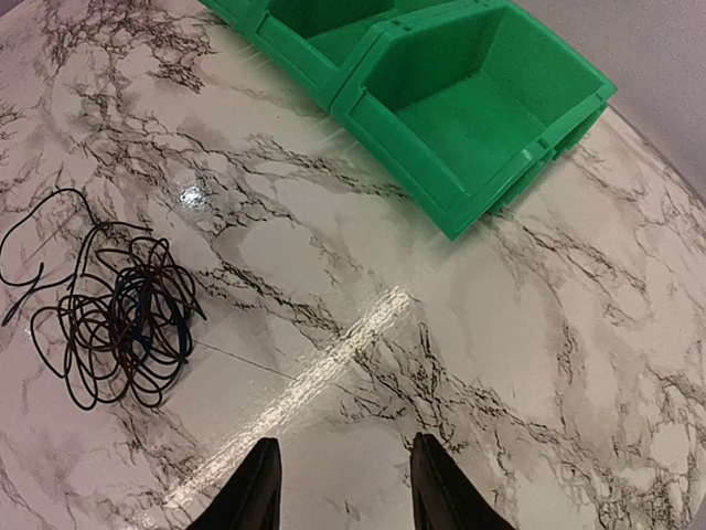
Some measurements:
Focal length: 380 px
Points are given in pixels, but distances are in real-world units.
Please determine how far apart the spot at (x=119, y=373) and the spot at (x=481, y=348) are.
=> 22.1 cm
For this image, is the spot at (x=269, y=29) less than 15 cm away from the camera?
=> no
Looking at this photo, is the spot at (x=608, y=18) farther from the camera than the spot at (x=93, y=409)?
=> yes
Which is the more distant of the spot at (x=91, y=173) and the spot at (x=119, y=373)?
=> the spot at (x=91, y=173)
